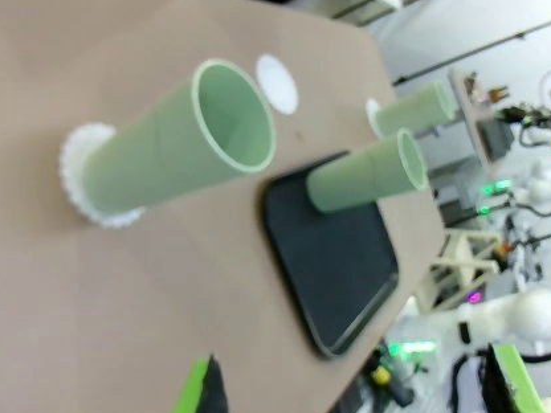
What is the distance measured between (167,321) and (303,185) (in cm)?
33.2

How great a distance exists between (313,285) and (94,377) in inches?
13.86

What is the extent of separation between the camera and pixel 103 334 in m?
0.38

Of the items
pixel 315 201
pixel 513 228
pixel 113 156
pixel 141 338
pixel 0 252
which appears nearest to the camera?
pixel 0 252

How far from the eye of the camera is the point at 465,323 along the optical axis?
41.70 inches

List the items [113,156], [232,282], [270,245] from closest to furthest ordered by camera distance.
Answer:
[113,156]
[232,282]
[270,245]

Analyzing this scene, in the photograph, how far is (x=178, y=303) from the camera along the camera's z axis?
0.46m

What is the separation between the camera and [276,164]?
66.4cm

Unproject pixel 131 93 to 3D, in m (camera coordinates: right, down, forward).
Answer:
(-0.152, -0.117, 0.483)

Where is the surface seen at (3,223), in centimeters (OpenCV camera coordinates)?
(-21.2, 1.4, 33.5)

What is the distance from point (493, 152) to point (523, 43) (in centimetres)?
102.8

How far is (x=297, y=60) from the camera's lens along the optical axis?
2.647ft

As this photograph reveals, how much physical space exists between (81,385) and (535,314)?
977 millimetres

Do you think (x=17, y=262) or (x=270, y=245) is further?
(x=270, y=245)

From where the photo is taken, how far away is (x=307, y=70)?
834mm

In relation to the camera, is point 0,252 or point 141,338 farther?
point 141,338

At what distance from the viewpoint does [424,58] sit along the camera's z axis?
9.932ft

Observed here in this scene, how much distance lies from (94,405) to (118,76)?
1.049ft

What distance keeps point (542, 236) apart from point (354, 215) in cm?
240.6

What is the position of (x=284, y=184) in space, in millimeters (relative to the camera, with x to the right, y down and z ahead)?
(12, -30, 661)

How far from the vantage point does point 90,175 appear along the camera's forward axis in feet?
1.30

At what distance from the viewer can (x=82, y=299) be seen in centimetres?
37.6

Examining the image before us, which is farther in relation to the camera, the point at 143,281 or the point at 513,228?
the point at 513,228
